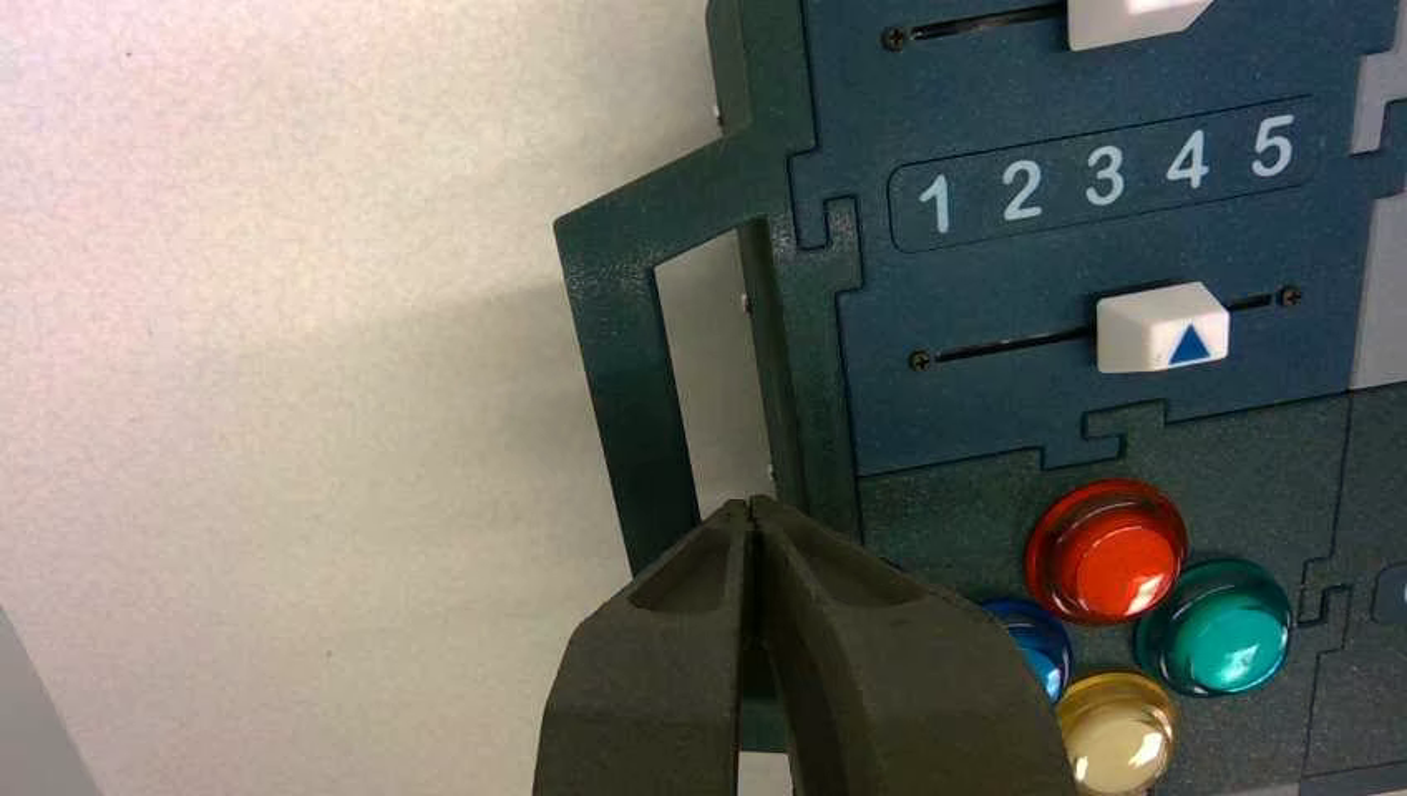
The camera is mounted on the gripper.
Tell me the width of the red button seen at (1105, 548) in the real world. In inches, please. Close to 1.2 in.
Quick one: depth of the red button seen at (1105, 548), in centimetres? It's 13.9 cm away.
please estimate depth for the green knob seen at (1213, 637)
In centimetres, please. Estimated at 14.7 cm.
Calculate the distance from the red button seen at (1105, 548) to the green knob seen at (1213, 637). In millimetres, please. Approximately 35 mm.
